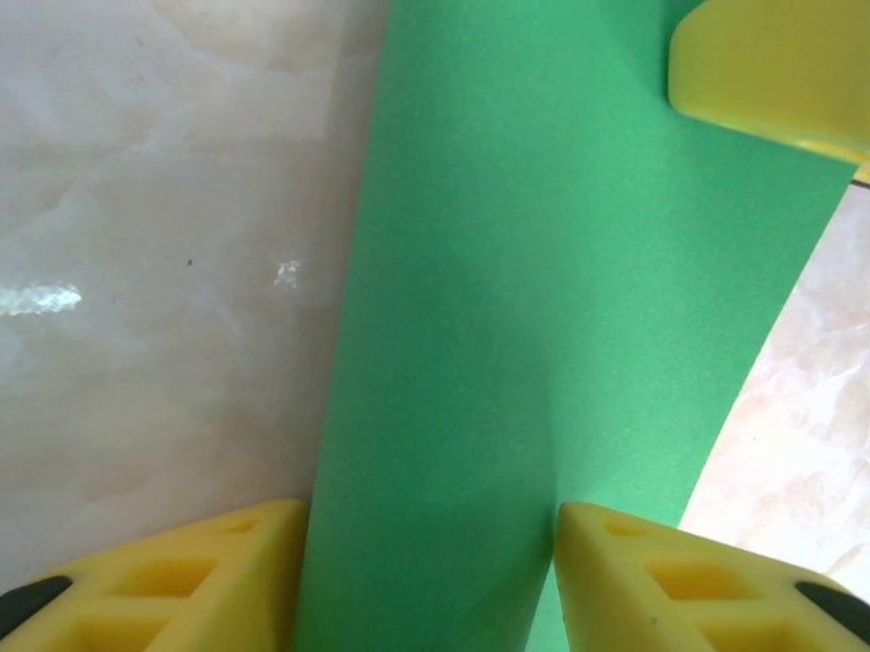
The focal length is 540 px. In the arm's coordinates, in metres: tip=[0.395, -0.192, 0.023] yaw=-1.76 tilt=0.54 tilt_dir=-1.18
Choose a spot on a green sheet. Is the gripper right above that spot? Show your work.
Green sheet: at (578, 257)
Going straight down, the gripper lands at: (430, 525)
Offset right in the picture ≈ 0.024 m
Offset up in the picture ≈ 0.047 m
Picture right, in the arm's axes = (cos(yaw), sin(yaw)) = (cos(-1.76), sin(-1.76)) = (-0.188, -0.982)
Picture up, in the arm's axes = (-sin(yaw), cos(yaw)) = (0.982, -0.188)
Move = offset right × picture right + offset up × picture up = 0.024 × (-0.188, -0.982) + 0.047 × (0.982, -0.188) = (0.042, -0.032) m
New position = tip + move = (0.395, -0.192) + (0.042, -0.032) = (0.437, -0.224) m
Length of the move = √(0.042² + (-0.032)²) = 0.053 m
Lined up (within 0.02 m)? 0.053 ≥ 0.02, so no
